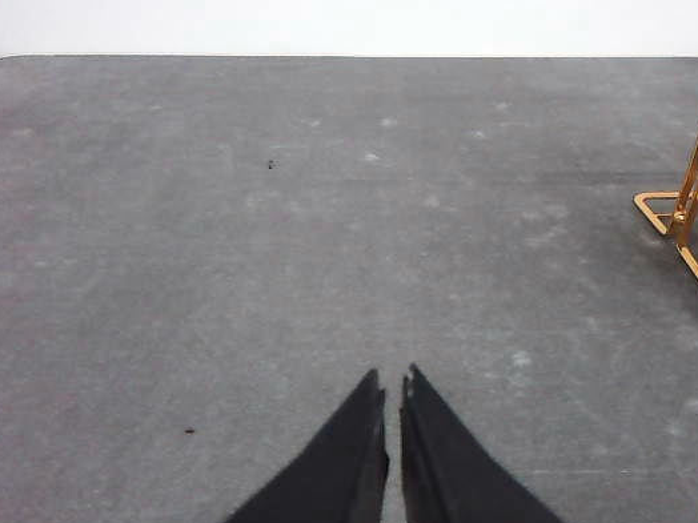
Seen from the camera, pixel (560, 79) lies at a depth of 62.8 centimetres.
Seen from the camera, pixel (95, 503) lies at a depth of 23.6 centimetres.
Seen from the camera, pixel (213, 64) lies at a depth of 68.1 centimetres.
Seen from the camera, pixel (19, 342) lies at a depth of 31.1 centimetres.
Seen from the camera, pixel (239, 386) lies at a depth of 28.1 centimetres.
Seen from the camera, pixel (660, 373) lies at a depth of 27.8 centimetres.
